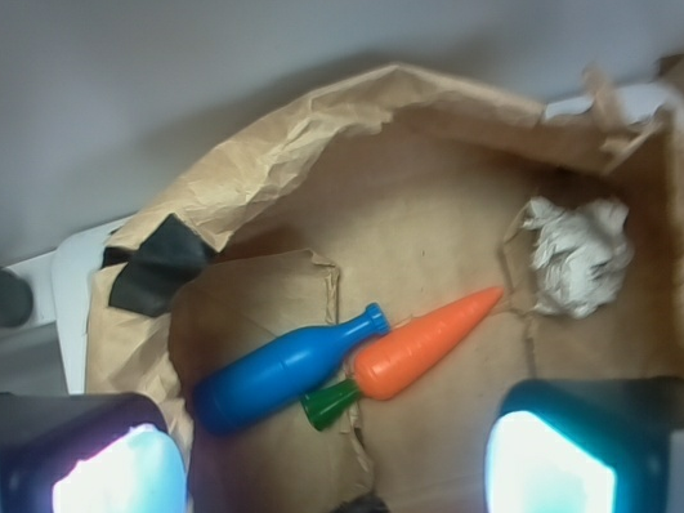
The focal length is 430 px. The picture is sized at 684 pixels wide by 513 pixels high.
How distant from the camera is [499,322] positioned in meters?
0.244

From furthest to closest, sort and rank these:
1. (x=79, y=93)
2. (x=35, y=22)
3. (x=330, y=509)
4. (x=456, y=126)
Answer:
(x=330, y=509) → (x=456, y=126) → (x=79, y=93) → (x=35, y=22)

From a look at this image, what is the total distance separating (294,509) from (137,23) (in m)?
0.237

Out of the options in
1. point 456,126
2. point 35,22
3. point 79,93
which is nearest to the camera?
point 35,22

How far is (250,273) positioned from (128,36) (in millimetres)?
140

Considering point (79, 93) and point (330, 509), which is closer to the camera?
point (79, 93)

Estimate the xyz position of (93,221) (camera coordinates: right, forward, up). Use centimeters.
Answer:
(-14.9, 24.5, 2.2)

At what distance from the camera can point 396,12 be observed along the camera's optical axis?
156 millimetres

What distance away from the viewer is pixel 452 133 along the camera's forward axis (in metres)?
0.190

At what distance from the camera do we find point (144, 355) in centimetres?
14.2

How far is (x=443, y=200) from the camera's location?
0.250 metres

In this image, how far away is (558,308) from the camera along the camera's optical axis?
0.719 feet

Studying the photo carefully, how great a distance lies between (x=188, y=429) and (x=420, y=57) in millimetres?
178

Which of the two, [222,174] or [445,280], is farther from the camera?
[445,280]

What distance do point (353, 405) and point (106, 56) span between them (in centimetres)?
19.4

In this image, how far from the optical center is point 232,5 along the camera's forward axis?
0.133m

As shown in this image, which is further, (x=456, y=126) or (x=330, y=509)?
(x=330, y=509)

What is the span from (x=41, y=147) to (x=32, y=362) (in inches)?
6.72

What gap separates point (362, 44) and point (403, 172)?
0.288 ft

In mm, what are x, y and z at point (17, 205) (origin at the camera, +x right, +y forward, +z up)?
(-167, 203, 27)

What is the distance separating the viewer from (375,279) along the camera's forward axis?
24.8cm

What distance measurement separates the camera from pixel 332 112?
6.25 inches

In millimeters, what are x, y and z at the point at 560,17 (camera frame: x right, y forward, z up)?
(94, 181, 103)
